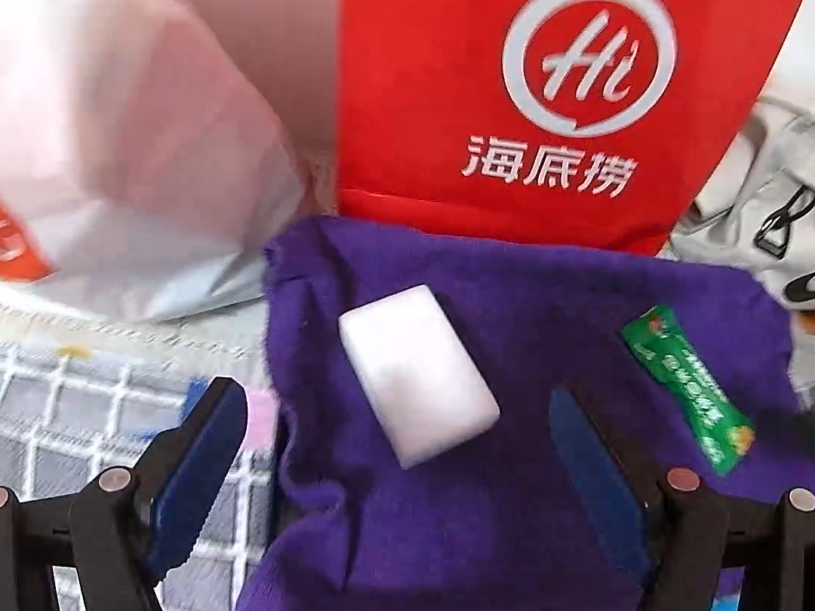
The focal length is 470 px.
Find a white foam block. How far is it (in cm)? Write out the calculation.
Location: (425, 386)
Opposite edges: (367, 396), (464, 347)
Size in pixels = sqrt((464 - 367)^2 + (396 - 347)^2) = 109 px
True size ≈ 5.2 cm
Depth = focal length * true size / size in pixels = 470 * 5.2 / 109 = 22.4 cm
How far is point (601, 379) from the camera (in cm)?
25.4
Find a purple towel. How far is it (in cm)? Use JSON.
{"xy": [475, 543], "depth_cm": 19.2}
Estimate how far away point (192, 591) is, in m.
0.161
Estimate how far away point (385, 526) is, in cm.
19.3
